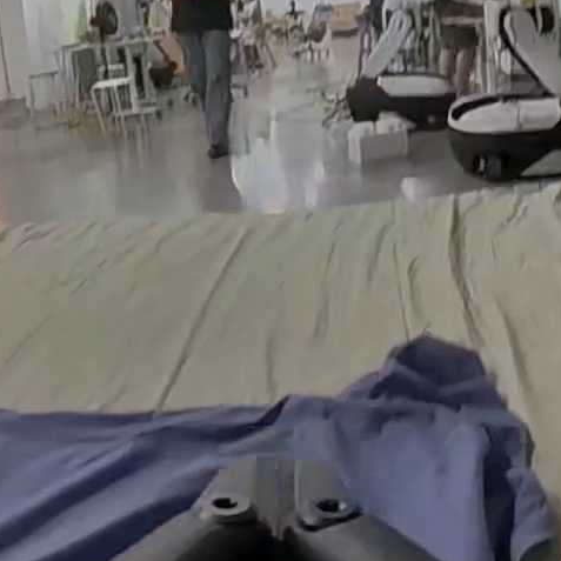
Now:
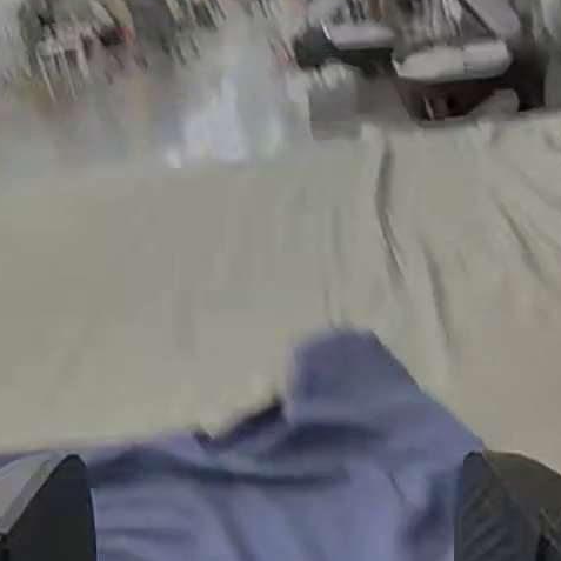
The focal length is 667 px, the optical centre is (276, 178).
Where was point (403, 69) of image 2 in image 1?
[458, 123]
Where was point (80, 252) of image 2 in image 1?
[159, 297]
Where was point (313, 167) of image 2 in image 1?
[387, 225]
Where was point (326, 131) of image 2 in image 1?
[376, 179]
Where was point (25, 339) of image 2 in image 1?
[112, 381]
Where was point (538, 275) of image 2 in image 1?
out of view
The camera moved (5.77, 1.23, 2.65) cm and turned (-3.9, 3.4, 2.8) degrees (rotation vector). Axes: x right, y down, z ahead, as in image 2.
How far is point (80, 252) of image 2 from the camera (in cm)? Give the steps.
Match in image 1: (159, 297)
Lens distortion: too large to triangulate
Depth by eye ≈ 88.4 cm
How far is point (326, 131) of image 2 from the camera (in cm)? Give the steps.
Match in image 1: (376, 179)
Lens distortion: small
Without the rotation = (376, 179) rotated by (3.9, -3.4, -2.8) degrees = (335, 130)
Parallax in x = 335 − 326 = 9 px, too small to triangulate
Depth by eye ≈ 335.2 cm
